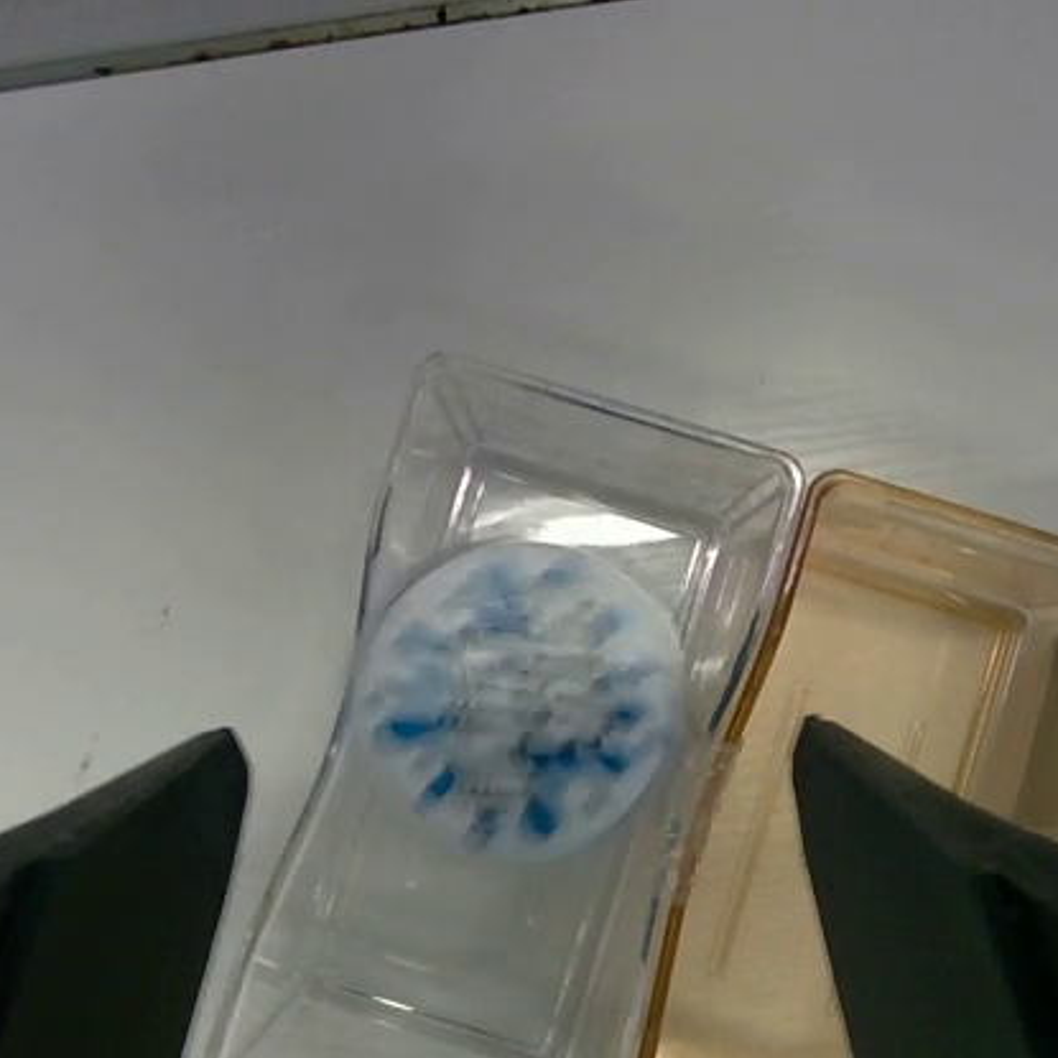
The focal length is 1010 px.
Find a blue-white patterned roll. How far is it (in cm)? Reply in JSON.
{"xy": [523, 674], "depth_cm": 19.0}
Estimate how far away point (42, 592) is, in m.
0.264
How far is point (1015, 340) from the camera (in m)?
0.268
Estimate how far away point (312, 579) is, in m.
0.264
